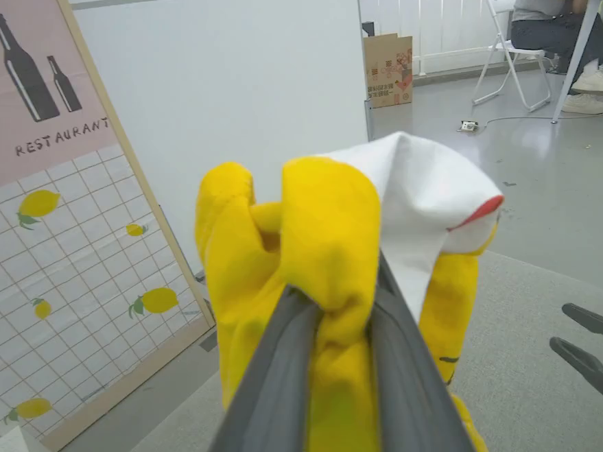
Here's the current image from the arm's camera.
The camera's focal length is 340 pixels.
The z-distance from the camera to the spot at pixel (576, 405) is 384 millimetres.
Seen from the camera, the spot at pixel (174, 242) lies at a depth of 900 millimetres.
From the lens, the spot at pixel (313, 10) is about 1159 millimetres away.
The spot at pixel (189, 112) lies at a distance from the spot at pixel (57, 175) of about 416 millimetres.
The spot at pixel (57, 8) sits 587 millimetres from the camera.
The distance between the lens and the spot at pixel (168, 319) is 960 millimetres.
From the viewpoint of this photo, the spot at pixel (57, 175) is 674 millimetres away.
